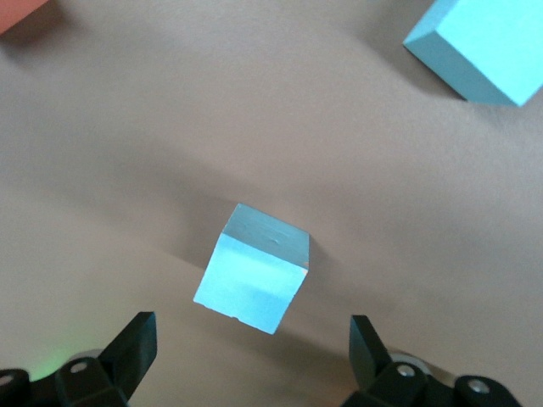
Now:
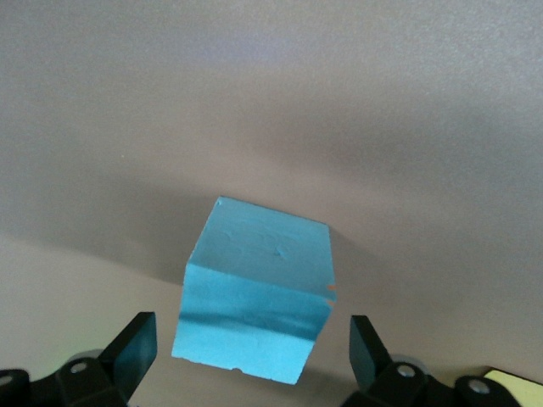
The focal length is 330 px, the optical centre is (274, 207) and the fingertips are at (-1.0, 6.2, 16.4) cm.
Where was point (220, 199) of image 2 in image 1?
[239, 204]
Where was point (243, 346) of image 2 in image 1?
[243, 299]
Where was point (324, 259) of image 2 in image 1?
[303, 250]
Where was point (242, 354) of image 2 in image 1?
[241, 305]
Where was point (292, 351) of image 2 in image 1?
[275, 306]
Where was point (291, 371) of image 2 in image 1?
[272, 323]
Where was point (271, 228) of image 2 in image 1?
[271, 227]
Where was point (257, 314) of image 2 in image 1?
[257, 275]
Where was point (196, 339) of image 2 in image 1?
[213, 289]
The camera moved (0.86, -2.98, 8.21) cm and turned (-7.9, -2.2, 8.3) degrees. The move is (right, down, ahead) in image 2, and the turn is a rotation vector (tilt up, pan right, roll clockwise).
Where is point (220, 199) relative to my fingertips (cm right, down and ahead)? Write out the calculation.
Same point in image 1: (239, 204)
Lens distortion: small
Corrected for the turn = (239, 204) rotated by (7.9, 2.2, -8.3) degrees = (248, 163)
Disparity in y = 163 - 199 = -36 px
Pixels from centre = 163 - 207 = -44 px
Depth = (focal length × move down - pixels from centre × move ahead) / disparity = (330 × (-2.98) - (-44) × 8.21) / (-36) = (-983.4 - (-361.24)) / (-36) = -622.16 / (-36) = 17.3 cm
Right of the camera = (x - centre x) × depth / focal length = (220 - 274) × 17.3 / 330 = -2.8 cm
Down from the camera = (y - centre y) × depth / focal length = (199 - 207) × 17.3 / 330 = -0.4 cm
From the fingertips = (right, down, depth) - fingertips = (-2.8, -0.4, 17.3) - (-1.0, 6.2, 16.4) = (-1.8, -6.6, 0.9) cm
Between the fingers? no
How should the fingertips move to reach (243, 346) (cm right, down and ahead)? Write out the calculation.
Same point in image 1: (243, 299)
Lens distortion: small
Corrected for the turn = (243, 299) rotated by (7.9, 2.2, -8.3) degrees = (266, 254)
Disparity in y = 254 - 346 = -92 px
Pixels from centre = 254 - 207 = 47 px
Depth = (focal length × move down - pixels from centre × move ahead) / disparity = (330 × (-2.98) - 47 × 8.21) / (-92) = (-983.4 - 385.87) / (-92) = -1369.27 / (-92) = 14.9 cm
Right of the camera = (x - centre x) × depth / focal length = (243 - 274) × 14.9 / 330 = -1.4 cm
Down from the camera = (y - centre y) × depth / focal length = (346 - 207) × 14.9 / 330 = 6.3 cm
From the fingertips = (right, down, depth) - fingertips = (-1.4, 6.3, 14.9) - (-1.0, 6.2, 16.4) = (-0.4, 0.1, -1.5) cm
Between the fingers? yes
